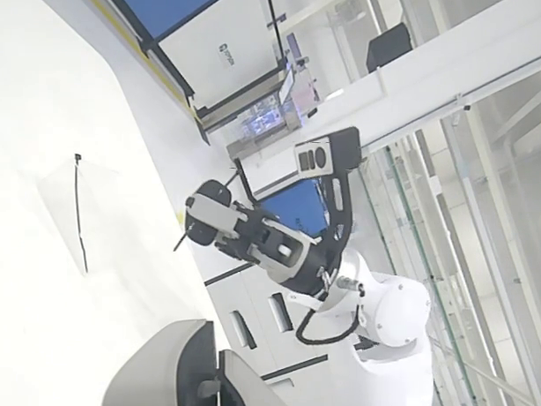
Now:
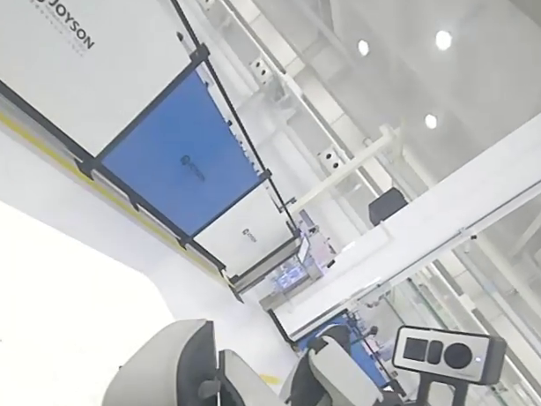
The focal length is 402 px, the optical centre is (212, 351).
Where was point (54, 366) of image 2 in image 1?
out of view
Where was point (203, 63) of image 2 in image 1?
out of view
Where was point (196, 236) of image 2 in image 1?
[161, 41]
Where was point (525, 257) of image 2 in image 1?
[506, 143]
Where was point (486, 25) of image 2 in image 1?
out of view
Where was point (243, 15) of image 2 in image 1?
out of view
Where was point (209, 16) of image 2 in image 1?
out of view
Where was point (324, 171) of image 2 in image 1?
out of view
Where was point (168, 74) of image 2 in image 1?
out of view
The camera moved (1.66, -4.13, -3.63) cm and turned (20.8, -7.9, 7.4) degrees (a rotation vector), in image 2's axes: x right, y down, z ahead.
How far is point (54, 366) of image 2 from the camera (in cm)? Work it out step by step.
Match in image 1: out of view, so can't triangulate
Depth ≈ 40.9 cm
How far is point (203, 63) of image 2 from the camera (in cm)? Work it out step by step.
Match in image 1: out of view, so can't triangulate
Depth ≈ 218.8 cm
